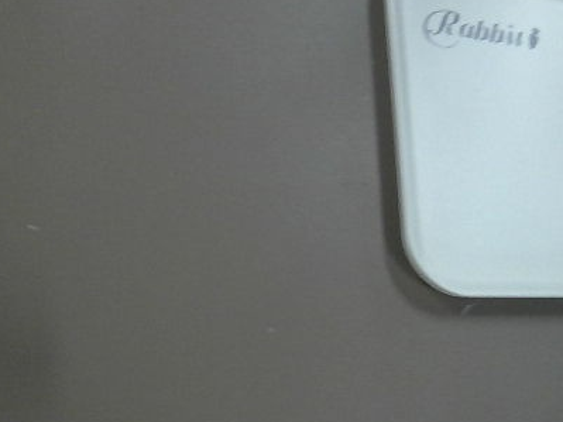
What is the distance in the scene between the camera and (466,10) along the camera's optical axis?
0.414 meters

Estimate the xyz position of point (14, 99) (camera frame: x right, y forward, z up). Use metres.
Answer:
(-0.122, 0.313, 0.051)

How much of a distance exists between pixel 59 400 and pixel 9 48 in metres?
0.164

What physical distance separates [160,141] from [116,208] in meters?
0.040

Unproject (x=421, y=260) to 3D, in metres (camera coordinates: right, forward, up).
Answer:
(0.074, 0.345, -0.026)

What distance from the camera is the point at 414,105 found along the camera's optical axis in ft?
1.242

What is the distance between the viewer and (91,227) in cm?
30.4

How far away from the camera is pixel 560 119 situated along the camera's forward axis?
41.0 centimetres

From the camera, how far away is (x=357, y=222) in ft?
1.132

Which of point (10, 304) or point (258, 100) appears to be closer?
point (10, 304)

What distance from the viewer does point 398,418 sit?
0.316 metres

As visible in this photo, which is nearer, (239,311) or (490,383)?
(239,311)

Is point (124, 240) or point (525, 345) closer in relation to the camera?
point (124, 240)

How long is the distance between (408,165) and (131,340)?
0.571ft

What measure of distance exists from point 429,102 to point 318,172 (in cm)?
8.8

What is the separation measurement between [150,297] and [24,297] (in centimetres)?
5.2

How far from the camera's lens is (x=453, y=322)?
34.3 centimetres

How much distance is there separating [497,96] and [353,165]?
0.114 meters

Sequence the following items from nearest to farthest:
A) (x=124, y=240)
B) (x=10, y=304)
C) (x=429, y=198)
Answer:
(x=10, y=304) < (x=124, y=240) < (x=429, y=198)

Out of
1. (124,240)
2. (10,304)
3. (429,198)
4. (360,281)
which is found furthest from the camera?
(429,198)

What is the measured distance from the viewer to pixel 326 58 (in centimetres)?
37.2

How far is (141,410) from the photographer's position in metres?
0.284

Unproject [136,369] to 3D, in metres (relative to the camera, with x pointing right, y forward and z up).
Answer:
(-0.063, 0.289, -0.069)
